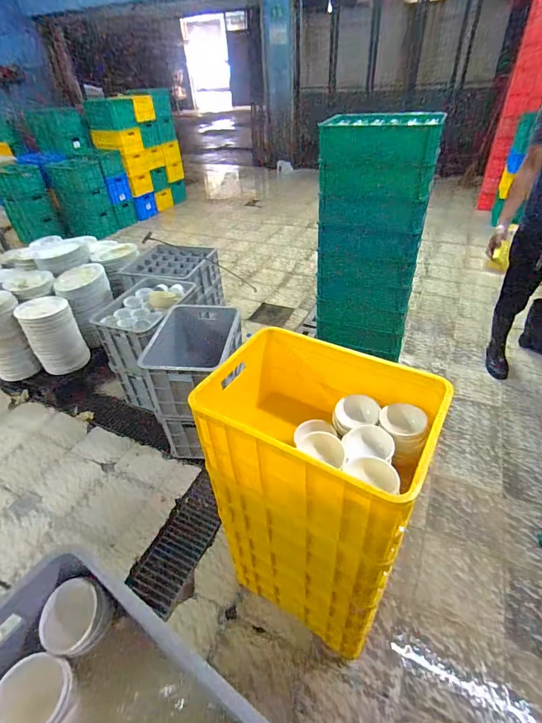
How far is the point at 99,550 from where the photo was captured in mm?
1545

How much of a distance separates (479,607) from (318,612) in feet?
2.10

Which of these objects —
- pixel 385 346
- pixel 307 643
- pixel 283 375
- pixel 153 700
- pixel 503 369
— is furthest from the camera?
pixel 503 369

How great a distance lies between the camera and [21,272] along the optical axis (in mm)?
2422

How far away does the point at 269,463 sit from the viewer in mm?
789

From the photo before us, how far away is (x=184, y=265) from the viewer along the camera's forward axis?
8.662 ft

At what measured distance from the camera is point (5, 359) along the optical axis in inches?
91.51

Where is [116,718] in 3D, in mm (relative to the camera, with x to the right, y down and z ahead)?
(-251, 583, 600)

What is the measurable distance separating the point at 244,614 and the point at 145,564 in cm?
46.7

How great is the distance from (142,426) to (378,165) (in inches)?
73.07

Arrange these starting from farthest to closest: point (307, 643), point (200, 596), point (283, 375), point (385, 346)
1. point (385, 346)
2. point (200, 596)
3. point (307, 643)
4. point (283, 375)

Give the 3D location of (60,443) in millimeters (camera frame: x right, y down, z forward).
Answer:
(-1201, 468, 2100)

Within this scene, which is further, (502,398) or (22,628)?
(502,398)

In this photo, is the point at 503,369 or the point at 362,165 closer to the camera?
the point at 362,165

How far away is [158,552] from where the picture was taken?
157.1 cm

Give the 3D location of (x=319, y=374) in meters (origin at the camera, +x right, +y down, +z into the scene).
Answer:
(0.139, 0.037, 1.065)

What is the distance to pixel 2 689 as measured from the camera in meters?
0.58

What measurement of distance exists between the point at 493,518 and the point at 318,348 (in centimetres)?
125.2

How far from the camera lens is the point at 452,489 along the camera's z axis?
1.72 meters

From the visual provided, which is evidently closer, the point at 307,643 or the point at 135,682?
the point at 135,682

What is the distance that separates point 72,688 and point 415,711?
1.10 metres

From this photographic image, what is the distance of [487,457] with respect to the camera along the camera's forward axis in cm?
185.9

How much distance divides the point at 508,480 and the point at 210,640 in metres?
1.50
